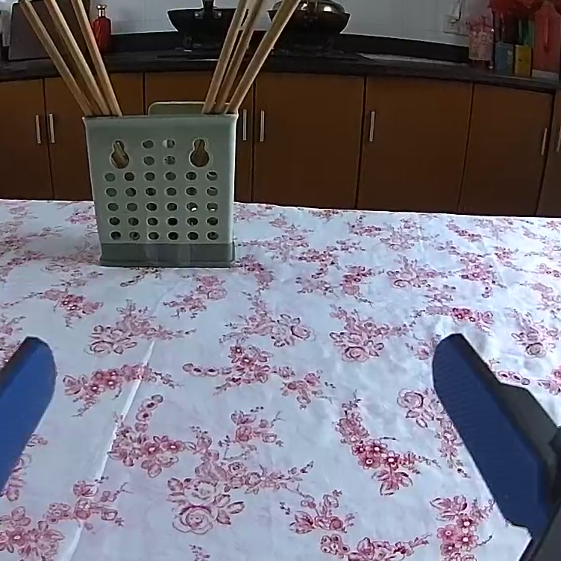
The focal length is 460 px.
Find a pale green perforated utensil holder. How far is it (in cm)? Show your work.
Pixel: (162, 171)
Endpoints: (92, 184), (234, 184)
Apparent span = 234 - 92 = 142 px
Real span ≈ 12.8 cm
Distance = focal length * real span / apparent span = 460 * 12.8 / 142 = 41.5 cm
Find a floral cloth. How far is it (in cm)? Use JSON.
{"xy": [245, 497], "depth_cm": 20.0}
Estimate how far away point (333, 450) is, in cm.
22.9
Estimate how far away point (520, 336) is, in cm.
31.7
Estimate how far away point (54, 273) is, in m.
0.406
